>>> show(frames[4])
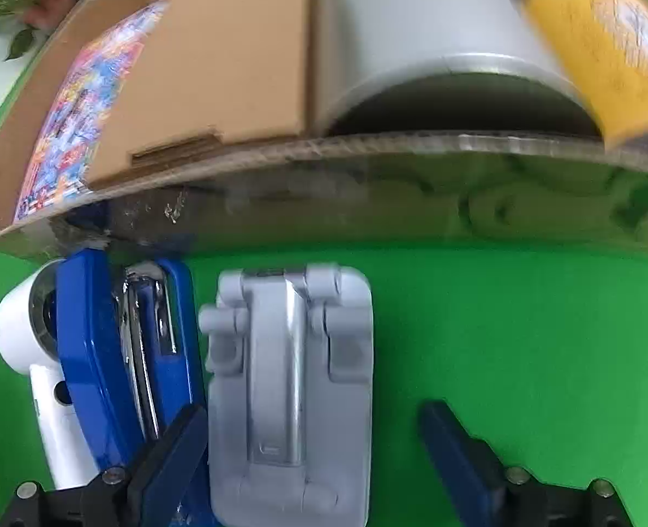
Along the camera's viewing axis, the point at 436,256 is 15.9 centimeters out.
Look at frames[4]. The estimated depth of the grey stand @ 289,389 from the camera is 12.1 centimeters.
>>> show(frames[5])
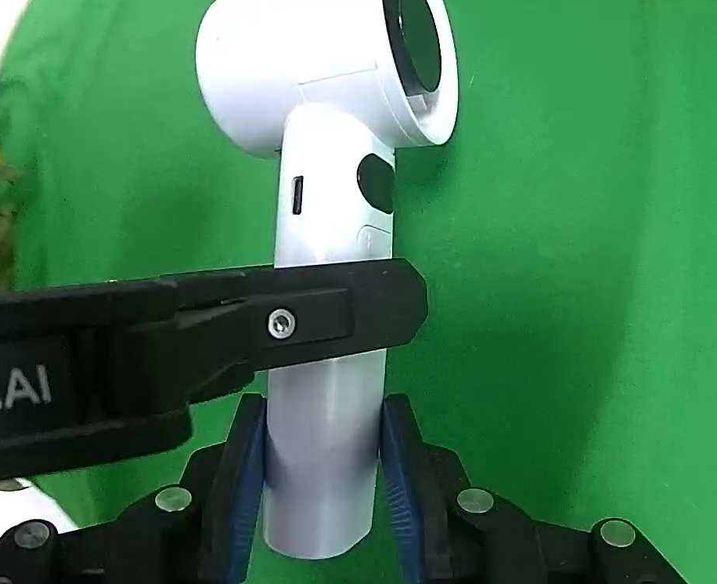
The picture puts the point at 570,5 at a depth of 17.1 centimeters.
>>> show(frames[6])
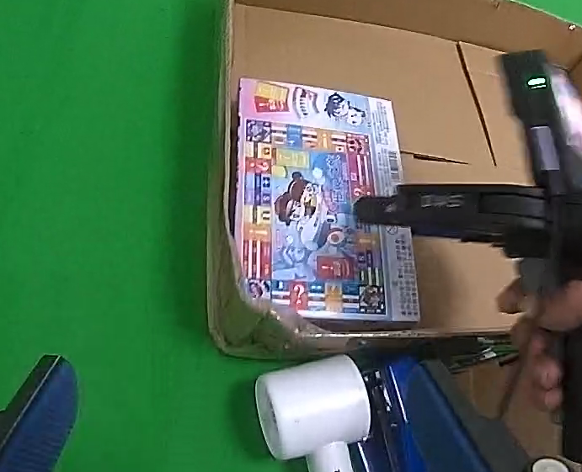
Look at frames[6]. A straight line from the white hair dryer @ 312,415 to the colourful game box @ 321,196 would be 13.0 centimeters long.
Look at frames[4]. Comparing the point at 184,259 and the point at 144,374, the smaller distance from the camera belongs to the point at 144,374.
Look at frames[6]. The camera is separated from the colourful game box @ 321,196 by 31.7 centimeters.
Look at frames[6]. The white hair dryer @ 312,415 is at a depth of 26.0 centimeters.
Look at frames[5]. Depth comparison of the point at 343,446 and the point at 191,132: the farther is the point at 191,132.
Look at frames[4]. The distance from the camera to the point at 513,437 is 12.8 centimeters.
